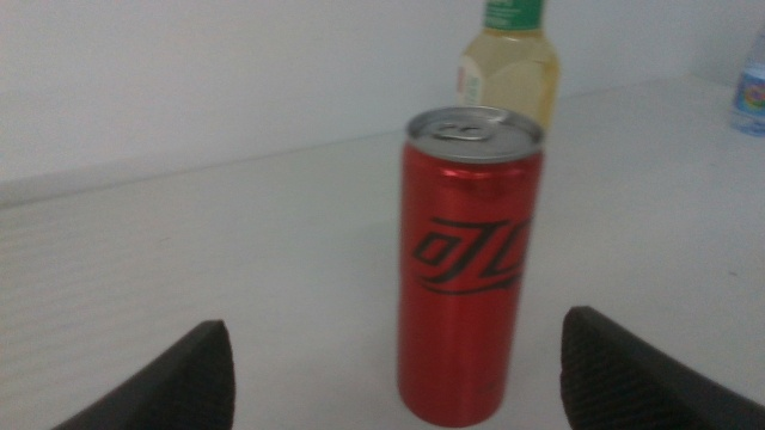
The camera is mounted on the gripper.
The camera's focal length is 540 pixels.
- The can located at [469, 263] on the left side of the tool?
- No
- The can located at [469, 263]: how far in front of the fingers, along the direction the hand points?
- 3.8 in
